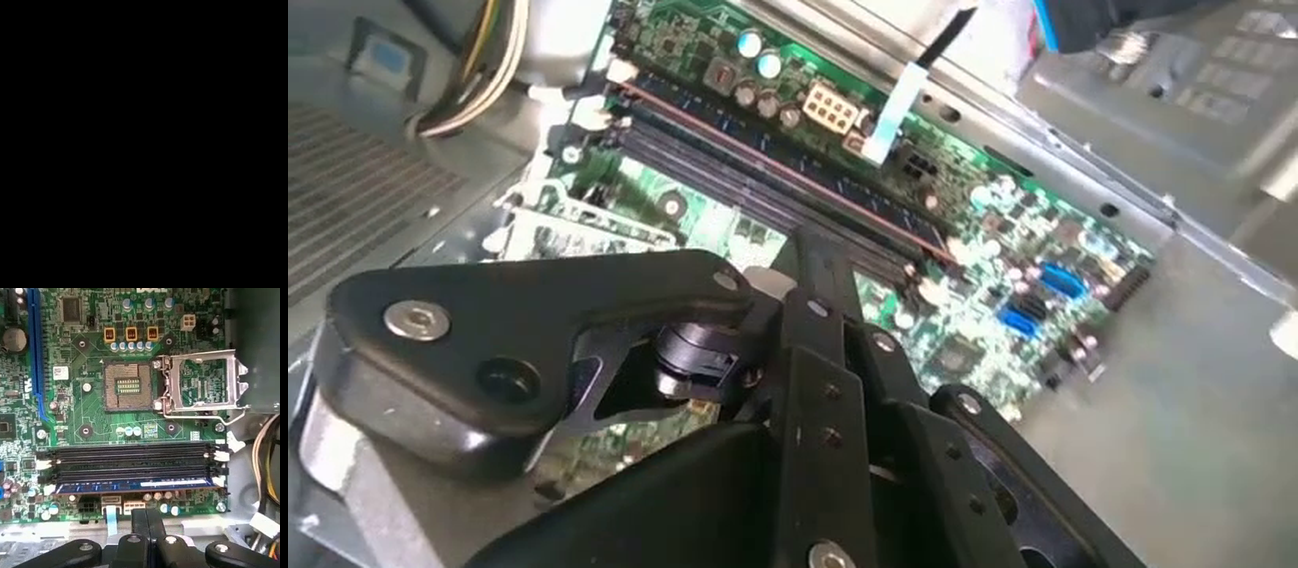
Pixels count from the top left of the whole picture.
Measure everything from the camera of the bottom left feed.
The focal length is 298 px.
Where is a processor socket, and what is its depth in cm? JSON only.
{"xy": [132, 386], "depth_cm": 25.9}
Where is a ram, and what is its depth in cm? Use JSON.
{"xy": [132, 486], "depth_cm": 24.5}
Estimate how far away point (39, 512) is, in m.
0.266
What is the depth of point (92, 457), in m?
0.258
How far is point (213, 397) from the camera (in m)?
0.263
